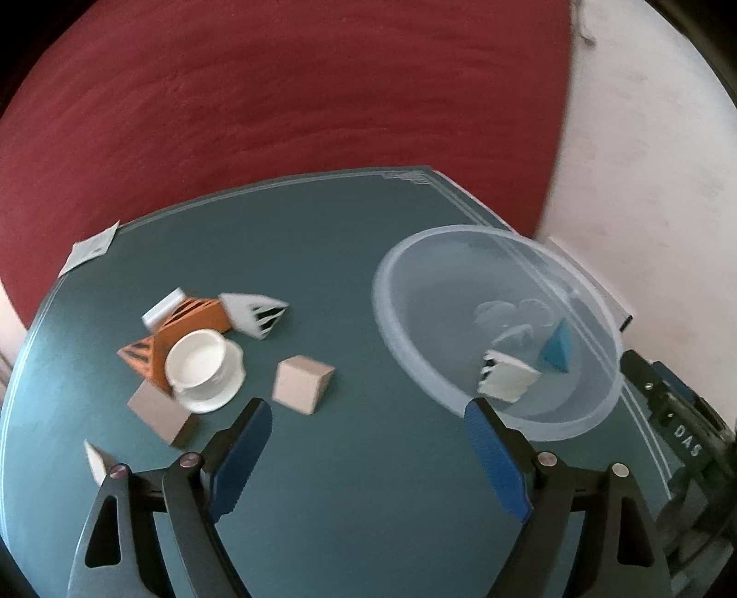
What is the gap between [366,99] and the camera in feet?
1.423

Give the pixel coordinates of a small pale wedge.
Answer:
[97,460]

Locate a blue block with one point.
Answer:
(558, 350)

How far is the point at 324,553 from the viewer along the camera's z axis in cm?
11.5

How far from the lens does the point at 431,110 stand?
48.0 cm

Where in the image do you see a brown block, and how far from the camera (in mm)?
[161, 414], 148 mm

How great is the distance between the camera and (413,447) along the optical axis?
0.163m

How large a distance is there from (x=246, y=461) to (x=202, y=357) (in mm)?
131

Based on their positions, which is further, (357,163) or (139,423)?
(357,163)

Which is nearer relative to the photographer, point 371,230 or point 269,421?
point 269,421

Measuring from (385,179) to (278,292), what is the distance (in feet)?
1.052

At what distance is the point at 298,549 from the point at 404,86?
0.684m

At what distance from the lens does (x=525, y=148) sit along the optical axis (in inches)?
23.73

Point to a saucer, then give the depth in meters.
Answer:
[233, 376], 0.184 meters

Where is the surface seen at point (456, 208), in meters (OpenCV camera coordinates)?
(0.126, -0.167, 0.391)

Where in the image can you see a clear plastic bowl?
(406, 313)

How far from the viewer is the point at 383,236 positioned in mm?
324

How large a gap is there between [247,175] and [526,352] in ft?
1.787

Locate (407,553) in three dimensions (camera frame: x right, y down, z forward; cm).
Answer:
(1.9, 13.0, 11.7)

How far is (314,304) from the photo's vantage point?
24.4cm

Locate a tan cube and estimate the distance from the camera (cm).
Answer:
(302, 384), 17.4 cm

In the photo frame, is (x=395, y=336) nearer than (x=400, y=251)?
Yes

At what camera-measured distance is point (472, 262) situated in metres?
0.278
